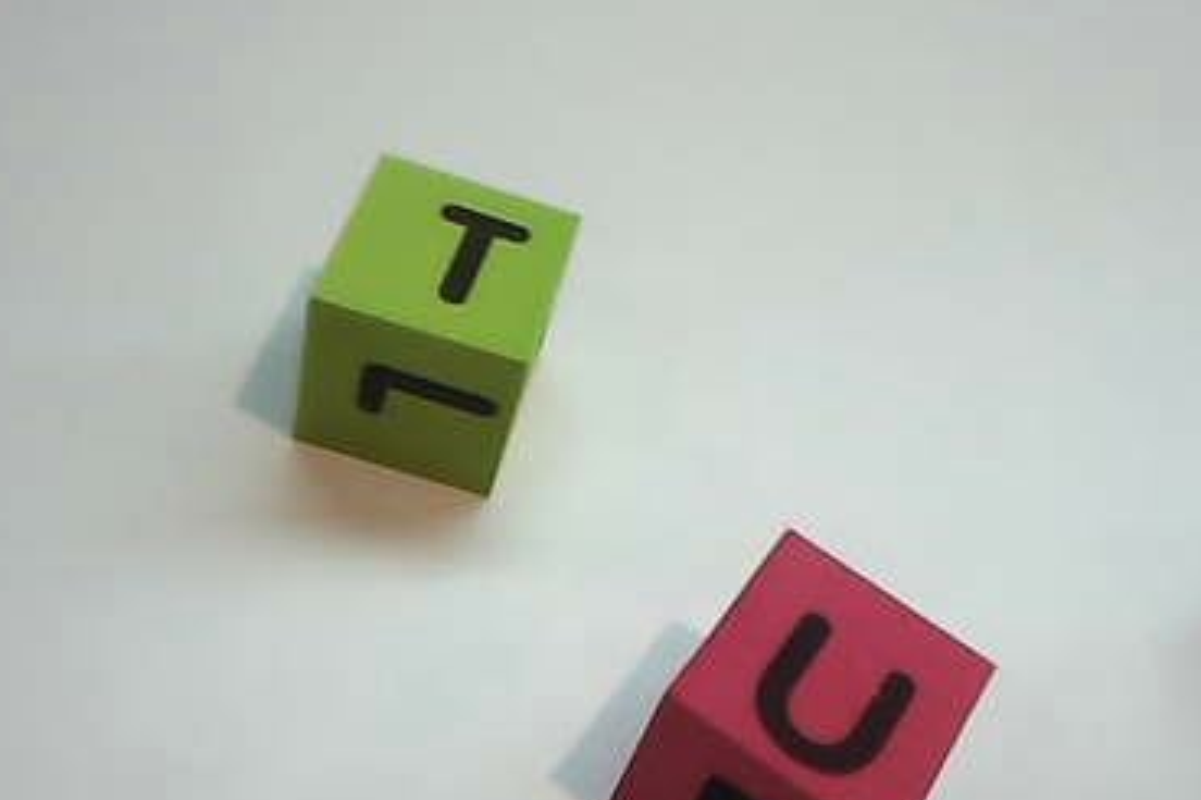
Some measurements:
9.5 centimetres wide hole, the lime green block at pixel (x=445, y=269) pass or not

Yes.

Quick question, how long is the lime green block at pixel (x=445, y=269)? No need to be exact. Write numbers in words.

Seven centimetres.

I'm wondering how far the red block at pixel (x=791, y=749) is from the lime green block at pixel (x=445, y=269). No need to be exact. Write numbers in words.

Thirteen centimetres.

